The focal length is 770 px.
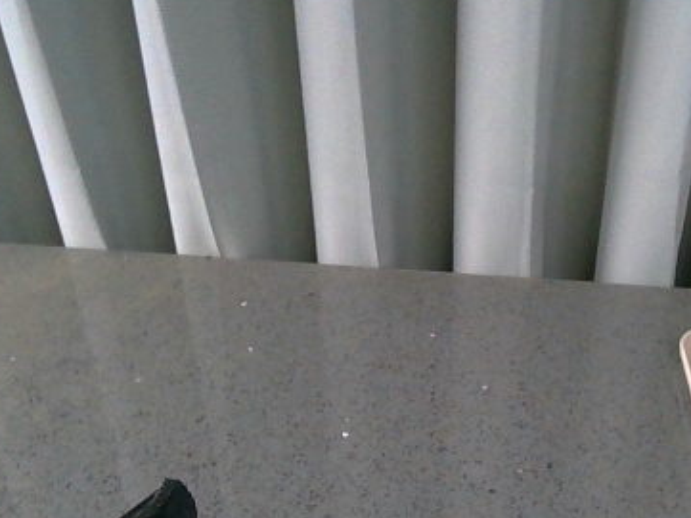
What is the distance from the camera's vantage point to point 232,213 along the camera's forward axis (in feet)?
2.421

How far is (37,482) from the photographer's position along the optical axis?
47.0 centimetres

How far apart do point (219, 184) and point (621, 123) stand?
35.5 centimetres

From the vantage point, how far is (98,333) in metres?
0.639

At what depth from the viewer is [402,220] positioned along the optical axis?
2.367ft

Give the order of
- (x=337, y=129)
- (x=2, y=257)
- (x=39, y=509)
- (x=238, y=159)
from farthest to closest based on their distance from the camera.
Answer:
(x=2, y=257) → (x=238, y=159) → (x=337, y=129) → (x=39, y=509)

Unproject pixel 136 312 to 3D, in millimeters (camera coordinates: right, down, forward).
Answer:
(-175, 47, 668)

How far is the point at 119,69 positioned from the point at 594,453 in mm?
522

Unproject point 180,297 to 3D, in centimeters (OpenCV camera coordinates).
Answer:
(-14.3, 3.5, 69.1)

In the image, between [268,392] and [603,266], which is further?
[603,266]

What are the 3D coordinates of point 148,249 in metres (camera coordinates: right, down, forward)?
(-0.198, -0.007, 0.806)

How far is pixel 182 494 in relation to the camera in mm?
96

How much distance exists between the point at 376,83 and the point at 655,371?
320mm

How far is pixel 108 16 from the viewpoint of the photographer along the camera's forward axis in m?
0.693

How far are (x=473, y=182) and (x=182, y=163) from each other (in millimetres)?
258

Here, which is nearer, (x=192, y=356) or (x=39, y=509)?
(x=39, y=509)

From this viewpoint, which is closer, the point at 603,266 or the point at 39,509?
the point at 39,509

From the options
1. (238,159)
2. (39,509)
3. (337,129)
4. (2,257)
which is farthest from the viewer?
(2,257)

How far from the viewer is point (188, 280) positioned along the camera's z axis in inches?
28.47

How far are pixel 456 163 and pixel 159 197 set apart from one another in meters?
0.299

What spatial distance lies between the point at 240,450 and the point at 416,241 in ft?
1.033

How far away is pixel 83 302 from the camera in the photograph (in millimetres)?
691

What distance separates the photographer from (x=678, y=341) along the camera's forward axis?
582 millimetres
